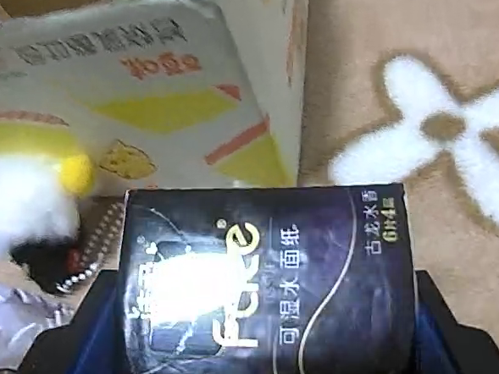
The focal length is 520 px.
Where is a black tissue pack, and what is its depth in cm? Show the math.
Position in the image: (249, 293)
Edges: (117, 297), (414, 291)
Size in the image = √((414 − 117)² + (297 − 291)²) = 297 px
Actual size ≈ 6.0 cm
Distance = focal length × actual size ÷ size in the image = 520 × 6.0 ÷ 297 = 10.5 cm
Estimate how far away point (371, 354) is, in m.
0.094
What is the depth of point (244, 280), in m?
0.100
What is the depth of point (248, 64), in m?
0.153
